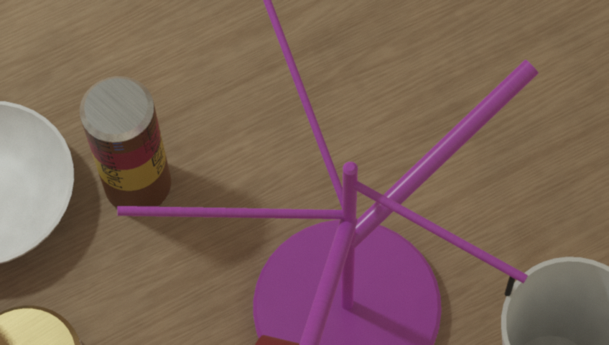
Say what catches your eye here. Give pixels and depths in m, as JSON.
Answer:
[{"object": "can", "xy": [126, 142], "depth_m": 1.048}]

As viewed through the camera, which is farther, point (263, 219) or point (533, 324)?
point (263, 219)

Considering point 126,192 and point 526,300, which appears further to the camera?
point 126,192

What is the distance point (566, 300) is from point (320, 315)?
0.177 metres

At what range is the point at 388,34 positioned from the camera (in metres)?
1.229

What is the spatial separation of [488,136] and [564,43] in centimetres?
10.9

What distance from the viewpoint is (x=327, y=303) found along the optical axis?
2.981 ft

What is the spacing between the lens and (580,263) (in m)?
0.929

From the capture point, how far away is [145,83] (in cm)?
121.3

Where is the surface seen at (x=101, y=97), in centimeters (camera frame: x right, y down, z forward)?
(-14.5, -5.3, 105.6)

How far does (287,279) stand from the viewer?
1122mm

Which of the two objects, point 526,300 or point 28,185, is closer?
point 526,300

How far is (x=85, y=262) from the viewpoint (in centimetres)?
114.6

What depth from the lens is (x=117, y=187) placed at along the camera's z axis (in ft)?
3.663

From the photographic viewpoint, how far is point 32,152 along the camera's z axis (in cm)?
117.6

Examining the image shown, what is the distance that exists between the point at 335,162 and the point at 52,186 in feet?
0.732

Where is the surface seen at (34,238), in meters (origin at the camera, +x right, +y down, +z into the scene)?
(-0.207, 0.051, 1.137)
